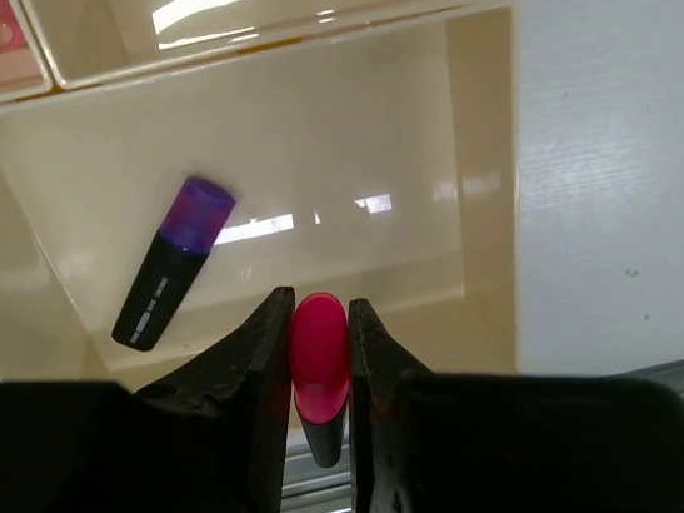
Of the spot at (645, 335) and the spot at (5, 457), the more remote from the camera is the spot at (645, 335).
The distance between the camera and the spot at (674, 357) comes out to 13.4 inches.
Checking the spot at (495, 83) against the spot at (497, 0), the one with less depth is the spot at (497, 0).
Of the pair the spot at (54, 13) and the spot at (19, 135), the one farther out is the spot at (19, 135).
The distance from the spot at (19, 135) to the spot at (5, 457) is 9.3 inches.
